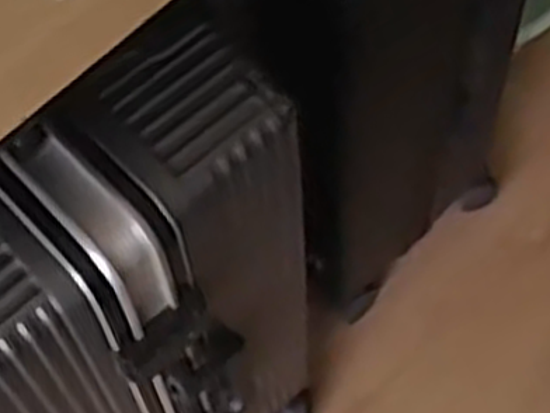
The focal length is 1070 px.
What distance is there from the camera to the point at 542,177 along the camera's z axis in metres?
1.329

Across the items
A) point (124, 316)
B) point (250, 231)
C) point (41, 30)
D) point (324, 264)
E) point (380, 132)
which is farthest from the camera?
point (324, 264)

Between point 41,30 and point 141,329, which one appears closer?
point 41,30

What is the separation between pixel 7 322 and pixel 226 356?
0.882 feet

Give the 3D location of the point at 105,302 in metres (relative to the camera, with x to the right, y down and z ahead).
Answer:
(-0.107, 0.061, 0.679)

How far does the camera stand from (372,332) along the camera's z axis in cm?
128.3

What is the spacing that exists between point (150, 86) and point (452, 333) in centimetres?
66.4

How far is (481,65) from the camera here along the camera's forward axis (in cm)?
99.0

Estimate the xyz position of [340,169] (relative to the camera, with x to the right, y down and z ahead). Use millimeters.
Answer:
(59, -34, 981)

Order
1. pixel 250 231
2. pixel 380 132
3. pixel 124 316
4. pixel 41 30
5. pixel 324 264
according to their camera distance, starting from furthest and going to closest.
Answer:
pixel 324 264, pixel 380 132, pixel 250 231, pixel 124 316, pixel 41 30

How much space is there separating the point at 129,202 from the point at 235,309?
21.6 cm

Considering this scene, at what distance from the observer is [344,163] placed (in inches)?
38.33

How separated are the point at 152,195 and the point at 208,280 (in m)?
0.118

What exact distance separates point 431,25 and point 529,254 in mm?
514

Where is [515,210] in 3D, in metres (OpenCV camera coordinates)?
(0.289, 0.003, 1.326)

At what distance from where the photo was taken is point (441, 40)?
2.966ft

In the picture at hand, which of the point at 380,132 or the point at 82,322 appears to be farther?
the point at 380,132

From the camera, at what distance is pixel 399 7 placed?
0.830 m

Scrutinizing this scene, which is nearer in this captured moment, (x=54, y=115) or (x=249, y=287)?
(x=54, y=115)

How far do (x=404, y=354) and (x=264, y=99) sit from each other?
613mm

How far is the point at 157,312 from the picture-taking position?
0.734m

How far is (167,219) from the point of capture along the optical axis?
68.0 cm

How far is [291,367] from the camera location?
1065 millimetres
